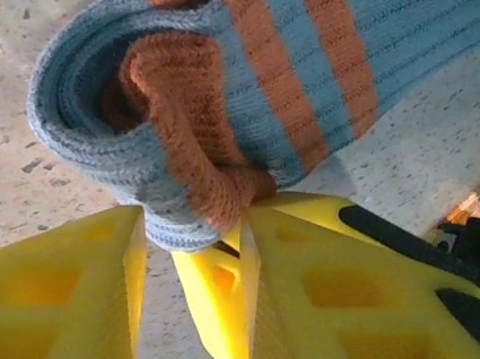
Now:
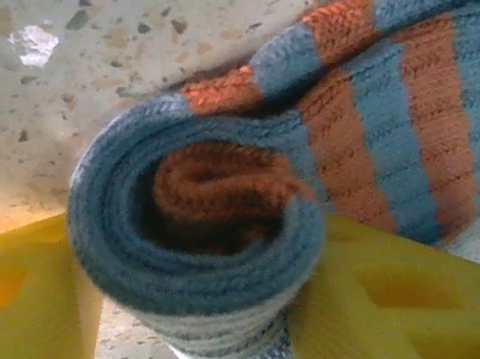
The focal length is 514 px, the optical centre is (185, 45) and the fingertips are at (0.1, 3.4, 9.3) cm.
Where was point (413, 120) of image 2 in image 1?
[308, 10]
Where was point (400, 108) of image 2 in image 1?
out of view
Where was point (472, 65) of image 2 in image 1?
out of view
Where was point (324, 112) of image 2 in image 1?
out of view
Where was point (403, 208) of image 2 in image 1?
[315, 92]
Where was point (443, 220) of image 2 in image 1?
[351, 105]
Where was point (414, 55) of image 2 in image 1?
out of view
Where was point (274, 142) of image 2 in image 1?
[206, 23]
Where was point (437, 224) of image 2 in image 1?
[346, 109]
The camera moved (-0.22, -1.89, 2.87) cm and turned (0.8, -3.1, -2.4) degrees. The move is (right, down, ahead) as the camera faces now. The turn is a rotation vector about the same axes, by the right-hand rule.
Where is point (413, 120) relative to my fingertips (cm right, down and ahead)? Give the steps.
Match in image 1: (308, 10)
Lens distortion: small
Without the rotation = (308, 10) rotated by (-0.8, 3.1, 2.4) degrees = (339, 23)
Parallax in y = 23 - 120 = -97 px
Pixels from centre = 23 - 45 = -22 px
Depth = (focal length * move down - pixels from centre * move ahead) / parallax = (514 * (-1.89) - (-22) * 2.87) / (-97) = (-971.46 - (-63.14)) / (-97) = -908.32 / (-97) = 9.4 cm
Right of the camera = (x - centre x) * depth / focal length = (413 - 185) * 9.4 / 514 = 4.2 cm
Down from the camera = (y - centre y) * depth / focal length = (120 - 45) * 9.4 / 514 = 1.4 cm
From the fingertips = (right, down, depth) - fingertips = (4.2, 1.4, 9.4) - (0.1, 3.4, 9.3) = (4.1, -2.0, 0.1) cm
Between the fingers? maybe
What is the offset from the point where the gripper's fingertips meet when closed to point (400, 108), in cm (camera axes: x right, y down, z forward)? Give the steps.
Match in image 1: out of view, so can't triangulate
Depth by eye ≈ 8.6 cm
Right of the camera = (x - centre x) * depth / focal length = (400 - 185) * 8.6 / 514 = 3.6 cm
Down from the camera = (y - centre y) * depth / focal length = (108 - 45) * 8.6 / 514 = 1.1 cm
From the fingertips = (right, down, depth) - fingertips = (3.6, 1.1, 8.6) - (0.1, 3.4, 9.3) = (3.5, -2.3, -0.7) cm
Between the fingers? no
